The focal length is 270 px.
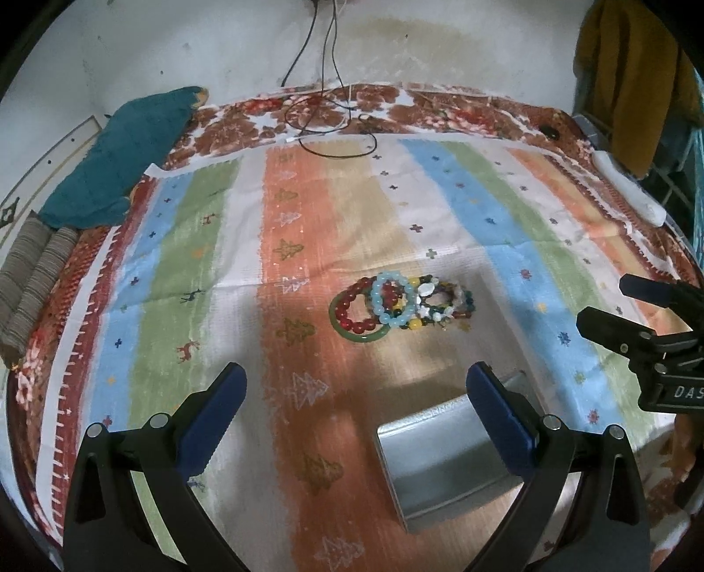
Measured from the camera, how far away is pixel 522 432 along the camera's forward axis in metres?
0.061

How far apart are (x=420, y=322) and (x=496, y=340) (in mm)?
94

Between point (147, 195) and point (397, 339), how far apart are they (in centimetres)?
61.4

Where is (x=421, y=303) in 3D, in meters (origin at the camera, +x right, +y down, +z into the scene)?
(0.075, 0.015, 0.311)

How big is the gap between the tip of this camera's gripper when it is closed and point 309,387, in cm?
13.5

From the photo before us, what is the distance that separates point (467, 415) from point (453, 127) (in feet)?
2.575

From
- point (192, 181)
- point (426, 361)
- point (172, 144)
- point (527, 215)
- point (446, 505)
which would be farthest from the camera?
point (172, 144)

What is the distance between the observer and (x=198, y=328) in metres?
0.280

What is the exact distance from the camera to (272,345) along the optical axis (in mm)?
271

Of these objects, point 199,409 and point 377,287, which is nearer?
point 199,409

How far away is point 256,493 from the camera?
177 millimetres

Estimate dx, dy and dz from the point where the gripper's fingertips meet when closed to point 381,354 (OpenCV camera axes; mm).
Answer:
(26, 31, 144)

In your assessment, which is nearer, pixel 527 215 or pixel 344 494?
pixel 344 494

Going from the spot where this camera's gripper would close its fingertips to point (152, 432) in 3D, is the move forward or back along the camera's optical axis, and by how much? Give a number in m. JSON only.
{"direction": "back", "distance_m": 0.075}

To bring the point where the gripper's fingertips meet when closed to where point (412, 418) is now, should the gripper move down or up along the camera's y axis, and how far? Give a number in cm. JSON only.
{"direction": "down", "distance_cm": 5.8}

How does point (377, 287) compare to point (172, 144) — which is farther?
point (172, 144)

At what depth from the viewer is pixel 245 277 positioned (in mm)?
326

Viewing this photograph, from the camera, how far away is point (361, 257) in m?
0.355

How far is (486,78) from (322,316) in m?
1.108

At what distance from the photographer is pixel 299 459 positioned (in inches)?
7.85

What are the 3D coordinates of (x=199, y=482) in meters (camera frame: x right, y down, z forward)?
(-0.149, 0.181, 0.176)

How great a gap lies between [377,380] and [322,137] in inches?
22.69

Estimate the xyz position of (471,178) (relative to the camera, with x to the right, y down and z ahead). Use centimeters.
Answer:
(23.9, -23.3, 49.5)

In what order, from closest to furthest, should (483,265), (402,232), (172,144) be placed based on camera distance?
(483,265) → (402,232) → (172,144)

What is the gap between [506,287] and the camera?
0.325 metres

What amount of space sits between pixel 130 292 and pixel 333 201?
365mm

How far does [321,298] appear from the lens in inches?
12.32
